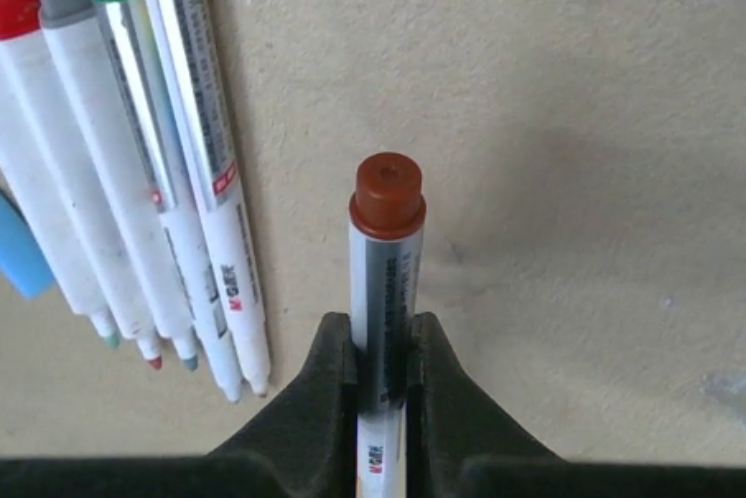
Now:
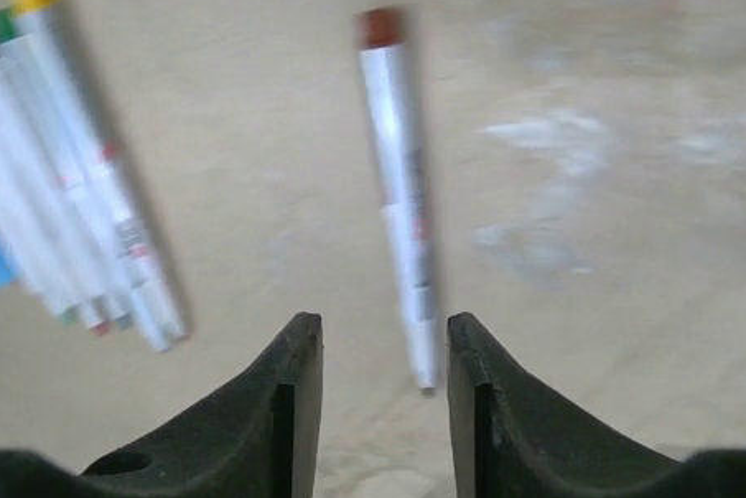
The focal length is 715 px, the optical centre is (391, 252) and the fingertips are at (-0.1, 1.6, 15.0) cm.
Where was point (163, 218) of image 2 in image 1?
[276, 262]
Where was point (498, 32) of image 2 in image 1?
out of view
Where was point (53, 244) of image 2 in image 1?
[119, 265]
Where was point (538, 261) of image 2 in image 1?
out of view
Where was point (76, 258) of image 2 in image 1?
[146, 286]
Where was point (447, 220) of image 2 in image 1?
[688, 355]
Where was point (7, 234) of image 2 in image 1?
[50, 241]
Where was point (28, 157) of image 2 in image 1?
[103, 162]
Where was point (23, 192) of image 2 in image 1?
[87, 199]
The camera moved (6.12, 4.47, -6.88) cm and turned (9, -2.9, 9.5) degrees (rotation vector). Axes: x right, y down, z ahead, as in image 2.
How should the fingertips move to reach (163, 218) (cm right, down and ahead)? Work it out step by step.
Same point in image 1: (276, 262)
Lens distortion: small
With the camera's turn undone = (276, 262) rotated by (-9, 2.9, -9.5) degrees = (324, 391)
Parallax in y = 391 − 218 = 173 px
Pixels from centre = 391 − 252 = 139 px
Depth = (focal length × move down − pixels from centre × move ahead) ÷ parallax = (715 × 4.47 − 139 × (-6.88)) ÷ 173 = (3196.05 − (-956.32)) ÷ 173 = 4152.37 ÷ 173 = 24.0 cm
Right of the camera = (x − centre x) × depth ÷ focal length = (163 − 391) × 24.0 ÷ 715 = -7.7 cm
Down from the camera = (y − centre y) × depth ÷ focal length = (218 − 252) × 24.0 ÷ 715 = -1.1 cm
Offset = (right, down, depth) − fingertips = (-7.7, -1.1, 24.0) − (-0.1, 1.6, 15.0) = (-7.6, -2.7, 9.0) cm
Between the fingers? no
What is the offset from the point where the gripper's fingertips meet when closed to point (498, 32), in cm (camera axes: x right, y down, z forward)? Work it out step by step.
Same point in image 1: out of view, so can't triangulate
Depth ≈ 18.2 cm
Right of the camera = (x − centre x) × depth ÷ focal length = (498 − 391) × 18.2 ÷ 715 = 2.7 cm
Down from the camera = (y − centre y) × depth ÷ focal length = (32 − 252) × 18.2 ÷ 715 = -5.6 cm
Offset = (right, down, depth) − fingertips = (2.7, -5.6, 18.2) − (-0.1, 1.6, 15.0) = (2.8, -7.2, 3.2) cm
Between the fingers? no
